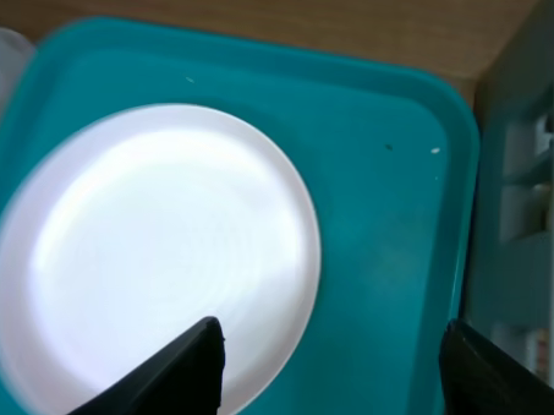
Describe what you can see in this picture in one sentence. A round white plate sits on a teal tray on a brown wooden surface, with part of a grey-green container at the right and two black gripper fingers at the bottom.
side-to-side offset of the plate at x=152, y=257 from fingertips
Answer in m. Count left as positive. 0.113
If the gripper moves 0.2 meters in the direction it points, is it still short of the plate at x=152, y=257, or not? no
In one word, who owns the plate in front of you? Unknown
